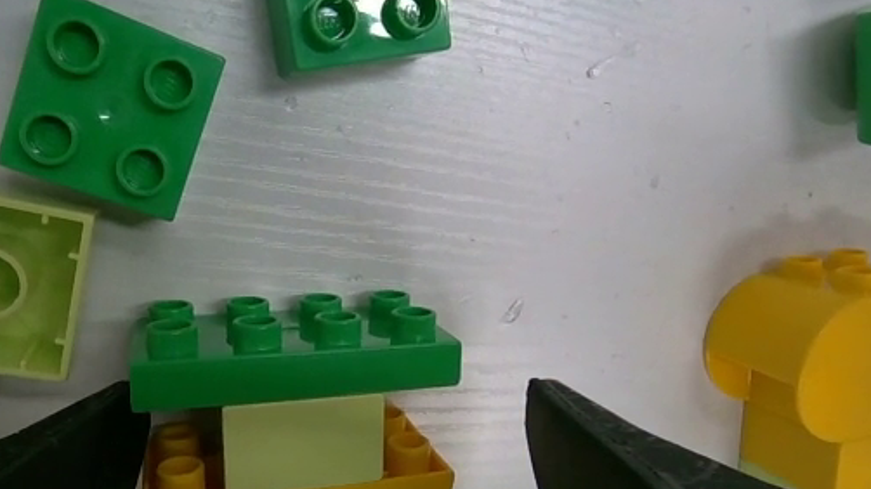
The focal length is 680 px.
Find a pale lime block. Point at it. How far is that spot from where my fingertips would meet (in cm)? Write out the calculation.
Where the fingertips would meet: at (330, 394), depth ≈ 14.9 cm
Pale lime block: at (304, 444), depth ≈ 12.8 cm
Forward = object depth - fingertip depth = 12.8 - 14.9 = -2.1 cm
Right of the fingertips ≈ -0.4 cm
Down from the fingertips ≈ 0.7 cm
Distance = √(forward² + right² + down²) = √((-2.1)² + (-0.4)² + 0.7²) = 2.2 cm
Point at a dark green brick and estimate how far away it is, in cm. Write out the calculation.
Position in the image: (111, 106)
Edges: (80, 190), (137, 22)
Size in the image = √((137 - 80)² + (190 - 22)²) = 177 px
True size ≈ 3.1 cm
Depth = focal length × true size / size in the image = 680 × 3.1 / 177 = 11.9 cm
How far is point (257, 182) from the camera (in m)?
0.147
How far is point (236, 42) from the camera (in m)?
0.138
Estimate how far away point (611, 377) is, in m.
0.184
